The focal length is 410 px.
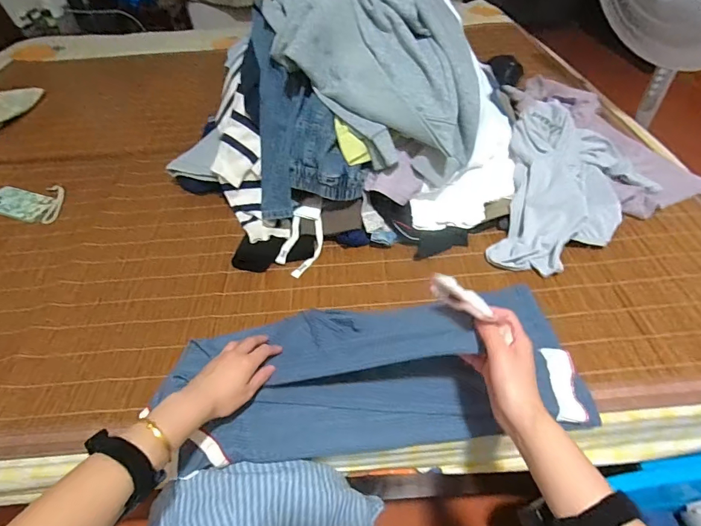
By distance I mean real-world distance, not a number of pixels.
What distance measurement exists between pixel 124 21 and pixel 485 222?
79.63 inches

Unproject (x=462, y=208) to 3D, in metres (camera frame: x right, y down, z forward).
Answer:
(0.209, -0.102, 0.772)

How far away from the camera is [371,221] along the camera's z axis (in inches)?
29.68

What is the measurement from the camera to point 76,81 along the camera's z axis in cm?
134.3

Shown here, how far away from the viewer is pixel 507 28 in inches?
52.65

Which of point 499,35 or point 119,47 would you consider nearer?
point 499,35

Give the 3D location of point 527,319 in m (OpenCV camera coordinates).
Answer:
(0.263, 0.084, 0.615)

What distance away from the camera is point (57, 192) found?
924 millimetres

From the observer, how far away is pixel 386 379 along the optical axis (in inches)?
22.24

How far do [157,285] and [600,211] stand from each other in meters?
0.77

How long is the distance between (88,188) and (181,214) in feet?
0.83

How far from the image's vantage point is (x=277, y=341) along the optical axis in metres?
0.61

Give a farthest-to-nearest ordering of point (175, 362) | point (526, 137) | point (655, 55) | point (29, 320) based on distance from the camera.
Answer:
point (655, 55)
point (526, 137)
point (29, 320)
point (175, 362)

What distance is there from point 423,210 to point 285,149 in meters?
0.27

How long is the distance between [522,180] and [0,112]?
1.40m

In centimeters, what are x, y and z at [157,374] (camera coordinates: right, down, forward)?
(-28.2, 16.3, 60.3)

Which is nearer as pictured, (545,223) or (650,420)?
(650,420)

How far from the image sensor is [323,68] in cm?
69.2

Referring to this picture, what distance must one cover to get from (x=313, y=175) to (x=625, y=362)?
544mm

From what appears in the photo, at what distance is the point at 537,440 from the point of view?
0.38m

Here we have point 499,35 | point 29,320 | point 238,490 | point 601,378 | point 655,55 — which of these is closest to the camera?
point 238,490

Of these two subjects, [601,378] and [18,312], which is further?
[18,312]

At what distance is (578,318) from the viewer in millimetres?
623
